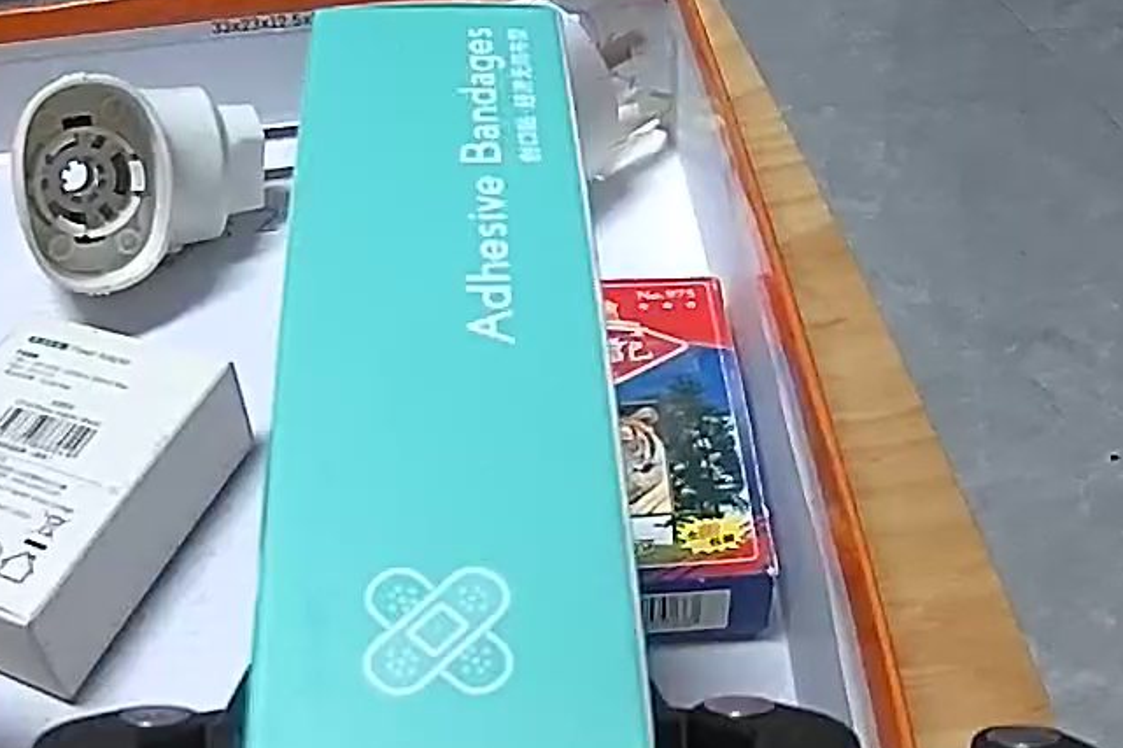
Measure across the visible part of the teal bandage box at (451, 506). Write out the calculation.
Actual size ≈ 2.7 cm
Edge pixels: (263, 512), (624, 502)
Size in pixels = √((624 − 263)² + (512 − 502)²) = 361 px
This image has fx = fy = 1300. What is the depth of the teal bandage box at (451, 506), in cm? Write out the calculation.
Distance from the camera = focal length × actual size / size in pixels = 1300 × 2.7 / 361 = 9.7 cm
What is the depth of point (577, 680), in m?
0.086
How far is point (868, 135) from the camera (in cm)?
107.9
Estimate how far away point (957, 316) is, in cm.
89.5
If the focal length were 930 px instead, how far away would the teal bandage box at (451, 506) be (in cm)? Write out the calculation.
Distance from the camera = focal length × actual size / size in pixels = 930 × 2.7 / 361 = 7.0 cm
